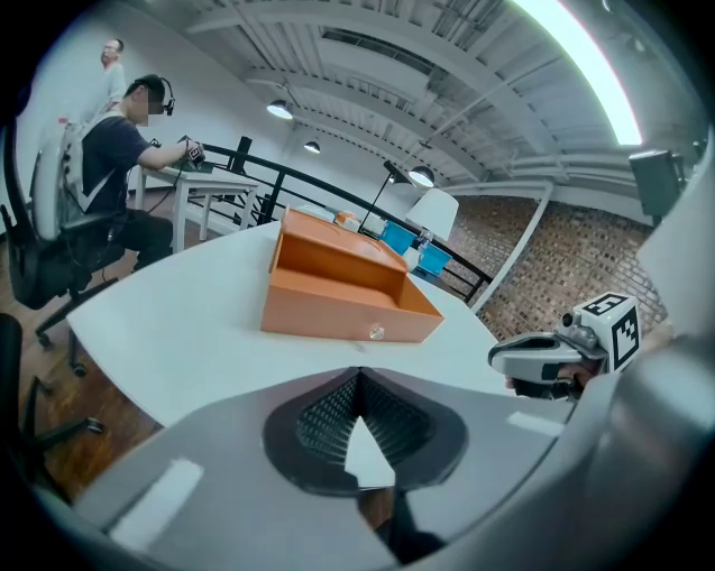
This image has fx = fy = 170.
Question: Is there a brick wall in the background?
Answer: Yes, there is a brick wall in the background on the right.

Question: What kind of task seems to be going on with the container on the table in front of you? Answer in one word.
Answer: Opening

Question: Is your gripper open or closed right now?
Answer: Partly open

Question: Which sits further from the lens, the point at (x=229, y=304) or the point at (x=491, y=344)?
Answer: the point at (x=491, y=344)

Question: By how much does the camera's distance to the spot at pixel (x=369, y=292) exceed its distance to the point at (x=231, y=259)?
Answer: about 99 mm

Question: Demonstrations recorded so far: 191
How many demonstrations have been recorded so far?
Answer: So far, 191 demonstrations have been recorded.

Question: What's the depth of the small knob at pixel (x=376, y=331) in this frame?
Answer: about 188 mm

